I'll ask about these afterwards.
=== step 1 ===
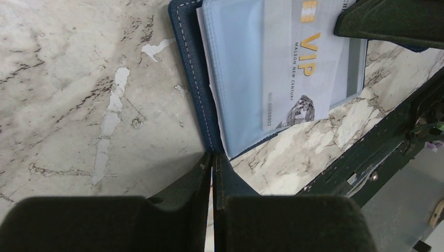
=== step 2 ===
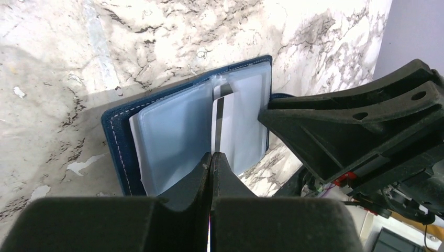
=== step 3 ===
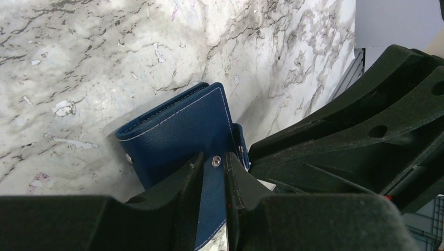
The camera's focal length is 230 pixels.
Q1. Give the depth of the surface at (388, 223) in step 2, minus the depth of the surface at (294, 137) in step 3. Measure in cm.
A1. 217 centimetres

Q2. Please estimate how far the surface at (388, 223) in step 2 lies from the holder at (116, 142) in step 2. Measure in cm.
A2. Around 300 centimetres

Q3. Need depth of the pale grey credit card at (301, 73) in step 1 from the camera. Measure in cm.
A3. Around 15 centimetres

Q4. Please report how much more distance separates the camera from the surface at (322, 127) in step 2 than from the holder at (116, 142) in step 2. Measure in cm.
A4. Around 6 centimetres

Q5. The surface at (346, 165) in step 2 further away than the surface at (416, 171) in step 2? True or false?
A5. True

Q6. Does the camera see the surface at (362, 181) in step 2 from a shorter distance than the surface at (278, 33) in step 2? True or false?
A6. True

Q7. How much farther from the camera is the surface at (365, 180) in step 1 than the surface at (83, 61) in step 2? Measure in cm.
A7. 19 centimetres

